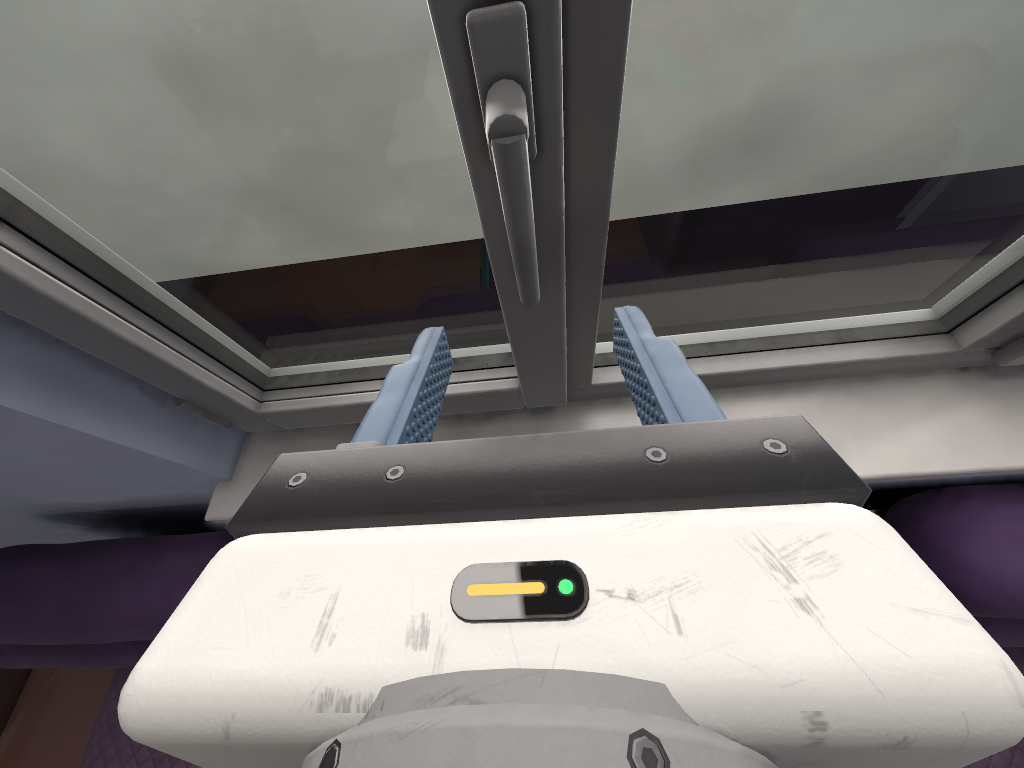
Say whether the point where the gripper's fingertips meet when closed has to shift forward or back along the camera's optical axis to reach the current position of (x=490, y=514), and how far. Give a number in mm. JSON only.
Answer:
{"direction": "back", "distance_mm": 98}

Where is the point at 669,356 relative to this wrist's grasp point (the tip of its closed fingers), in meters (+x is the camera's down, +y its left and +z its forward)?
(0.011, -0.042, -0.045)

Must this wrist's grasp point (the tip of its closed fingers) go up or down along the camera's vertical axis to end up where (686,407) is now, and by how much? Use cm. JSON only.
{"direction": "down", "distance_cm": 2.6}

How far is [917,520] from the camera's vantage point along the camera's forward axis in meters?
0.538

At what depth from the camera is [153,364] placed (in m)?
0.418

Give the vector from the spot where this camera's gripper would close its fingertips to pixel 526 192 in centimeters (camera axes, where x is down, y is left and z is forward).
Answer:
(-8.2, 0.0, 3.8)

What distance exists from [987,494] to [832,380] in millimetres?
238

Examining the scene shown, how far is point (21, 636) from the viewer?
1.964 ft

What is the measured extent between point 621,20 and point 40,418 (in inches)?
24.27

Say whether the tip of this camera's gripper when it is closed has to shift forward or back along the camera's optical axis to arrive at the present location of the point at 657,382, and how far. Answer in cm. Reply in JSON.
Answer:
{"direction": "back", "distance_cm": 5.4}

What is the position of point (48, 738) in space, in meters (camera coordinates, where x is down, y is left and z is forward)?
(1.200, 1.568, 1.271)

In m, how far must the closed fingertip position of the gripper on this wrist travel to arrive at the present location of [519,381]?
0.321

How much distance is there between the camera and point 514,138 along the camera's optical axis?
178mm

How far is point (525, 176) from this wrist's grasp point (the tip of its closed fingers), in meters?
0.092

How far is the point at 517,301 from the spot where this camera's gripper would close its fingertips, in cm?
19.3

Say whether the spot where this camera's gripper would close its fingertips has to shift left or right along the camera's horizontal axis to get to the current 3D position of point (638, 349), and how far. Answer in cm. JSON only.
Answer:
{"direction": "right", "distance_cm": 3.4}

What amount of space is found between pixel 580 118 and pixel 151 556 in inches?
34.01

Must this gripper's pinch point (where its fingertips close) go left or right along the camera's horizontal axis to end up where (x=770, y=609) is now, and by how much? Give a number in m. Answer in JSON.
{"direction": "right", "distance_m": 0.024}

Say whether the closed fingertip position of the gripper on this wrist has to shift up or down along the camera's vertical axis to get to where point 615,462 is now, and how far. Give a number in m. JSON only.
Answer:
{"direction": "down", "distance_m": 0.035}

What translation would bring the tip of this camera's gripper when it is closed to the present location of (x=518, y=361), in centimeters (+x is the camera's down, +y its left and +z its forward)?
(-0.6, 0.0, 27.5)
